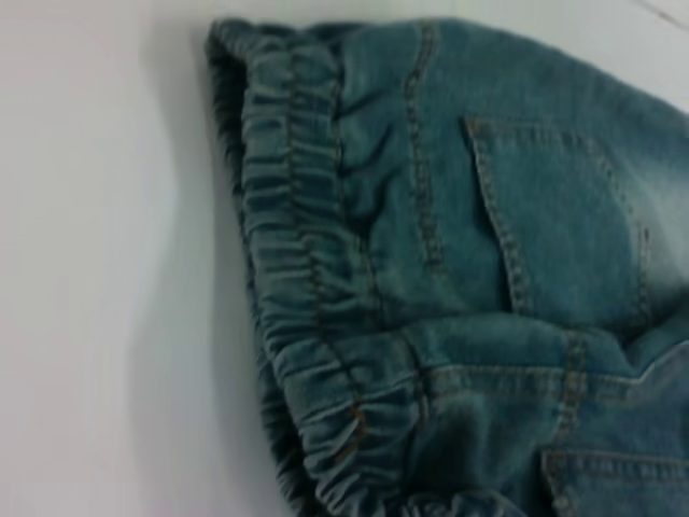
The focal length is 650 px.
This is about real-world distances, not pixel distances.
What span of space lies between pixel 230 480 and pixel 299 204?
0.093 m

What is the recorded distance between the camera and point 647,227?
0.352 m

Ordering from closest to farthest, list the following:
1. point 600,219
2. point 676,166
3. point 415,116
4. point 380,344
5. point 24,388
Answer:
point 24,388 < point 380,344 < point 415,116 < point 600,219 < point 676,166

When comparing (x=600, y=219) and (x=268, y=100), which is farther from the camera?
(x=600, y=219)

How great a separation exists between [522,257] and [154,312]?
6.29 inches

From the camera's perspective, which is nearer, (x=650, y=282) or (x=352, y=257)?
(x=352, y=257)

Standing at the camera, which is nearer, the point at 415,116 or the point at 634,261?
the point at 415,116

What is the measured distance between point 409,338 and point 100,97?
0.130 m

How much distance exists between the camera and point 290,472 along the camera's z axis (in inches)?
8.06

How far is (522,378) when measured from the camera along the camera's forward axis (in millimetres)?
246

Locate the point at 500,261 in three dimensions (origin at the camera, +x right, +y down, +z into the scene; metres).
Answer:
(0.069, 0.000, 0.278)

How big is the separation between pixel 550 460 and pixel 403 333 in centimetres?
8.0

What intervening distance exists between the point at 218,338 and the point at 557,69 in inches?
9.01

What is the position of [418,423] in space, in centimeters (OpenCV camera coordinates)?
(2.6, 5.3, 21.4)

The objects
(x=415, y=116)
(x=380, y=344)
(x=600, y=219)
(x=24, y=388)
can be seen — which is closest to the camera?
(x=24, y=388)

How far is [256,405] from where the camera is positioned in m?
0.212

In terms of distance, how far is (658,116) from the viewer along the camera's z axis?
0.385 m

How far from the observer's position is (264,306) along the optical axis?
0.211 m

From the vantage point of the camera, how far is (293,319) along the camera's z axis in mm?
212

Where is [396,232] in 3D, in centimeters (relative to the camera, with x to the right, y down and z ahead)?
(2.2, -1.1, 24.9)

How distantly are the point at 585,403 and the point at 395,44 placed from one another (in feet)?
0.527

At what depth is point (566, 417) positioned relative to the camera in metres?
0.255

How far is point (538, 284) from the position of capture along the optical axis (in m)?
0.285
